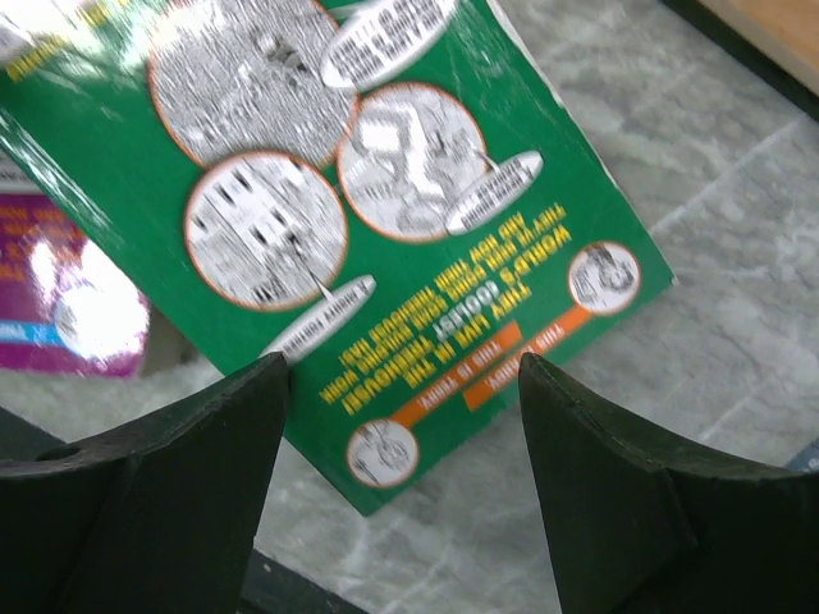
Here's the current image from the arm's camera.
If the camera photo were rotated 360 degrees, which side of the purple book located at (74, 319) would the green book located at (356, 191) appear on: right or left?
Answer:
right
Which way should the purple book located at (74, 319) slide to reach the farther side edge of the photo, left or right?
Answer:
right
